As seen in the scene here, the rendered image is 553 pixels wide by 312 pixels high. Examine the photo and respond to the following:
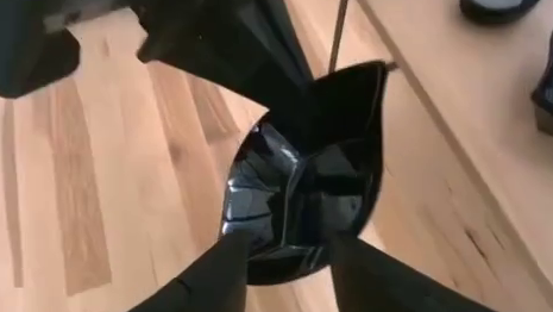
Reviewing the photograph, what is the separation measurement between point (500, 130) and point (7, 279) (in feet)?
1.551

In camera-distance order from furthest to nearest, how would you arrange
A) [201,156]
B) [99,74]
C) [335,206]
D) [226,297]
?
[99,74] > [201,156] > [335,206] > [226,297]

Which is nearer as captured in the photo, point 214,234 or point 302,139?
point 302,139

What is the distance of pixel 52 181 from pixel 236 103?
0.780ft

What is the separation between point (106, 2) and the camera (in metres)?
0.142

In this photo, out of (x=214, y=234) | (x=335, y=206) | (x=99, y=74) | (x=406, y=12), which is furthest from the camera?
(x=99, y=74)

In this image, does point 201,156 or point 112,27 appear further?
point 112,27

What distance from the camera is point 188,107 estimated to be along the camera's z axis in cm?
47.5

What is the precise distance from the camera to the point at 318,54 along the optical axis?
1.657 feet

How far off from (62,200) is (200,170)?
0.163m

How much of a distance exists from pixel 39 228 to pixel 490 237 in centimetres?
47.3

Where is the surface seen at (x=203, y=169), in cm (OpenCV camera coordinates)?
(-8.3, 1.6, 43.1)

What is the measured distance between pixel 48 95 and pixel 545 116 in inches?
21.24

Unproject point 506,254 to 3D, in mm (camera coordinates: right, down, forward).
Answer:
(217, 94, 370)

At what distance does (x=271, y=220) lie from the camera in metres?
0.163

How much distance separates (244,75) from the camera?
17.3 cm

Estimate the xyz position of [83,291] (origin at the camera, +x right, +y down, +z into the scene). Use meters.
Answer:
(-0.196, 0.137, 0.367)

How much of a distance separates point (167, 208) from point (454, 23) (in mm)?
321

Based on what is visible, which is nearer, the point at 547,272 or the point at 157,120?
the point at 547,272

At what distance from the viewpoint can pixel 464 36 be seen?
0.311 meters

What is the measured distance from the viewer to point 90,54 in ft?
1.748

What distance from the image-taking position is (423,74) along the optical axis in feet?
0.967

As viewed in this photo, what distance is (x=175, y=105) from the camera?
47.8cm
